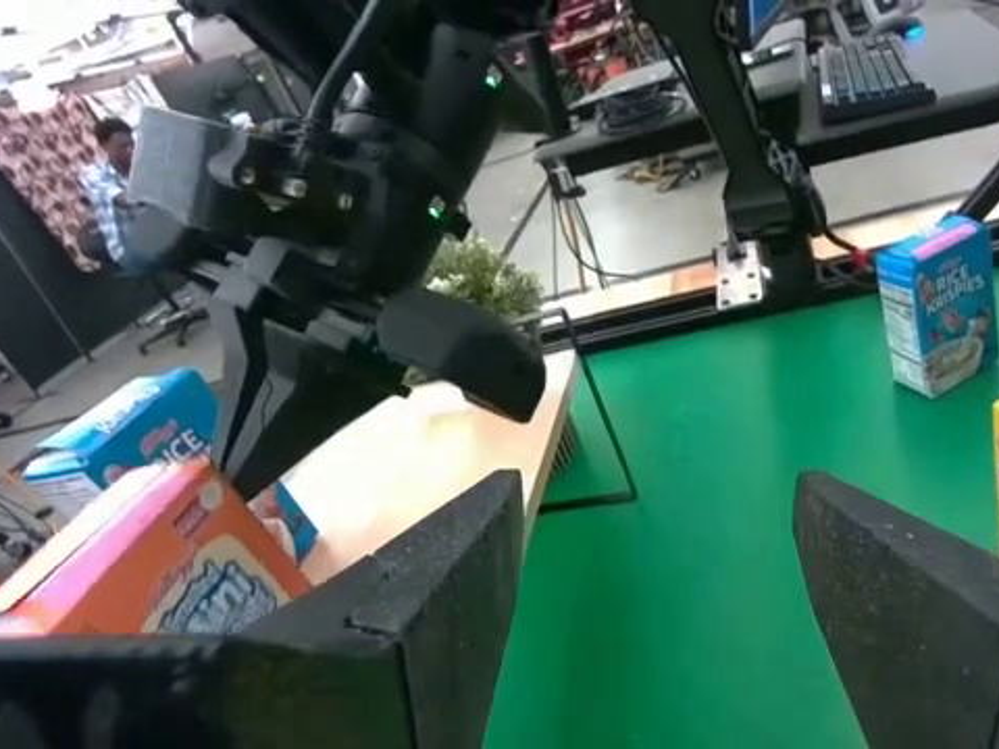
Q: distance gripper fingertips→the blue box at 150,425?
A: Something like 0.298 m.
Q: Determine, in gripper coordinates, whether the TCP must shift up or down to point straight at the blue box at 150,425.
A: Move the gripper down.
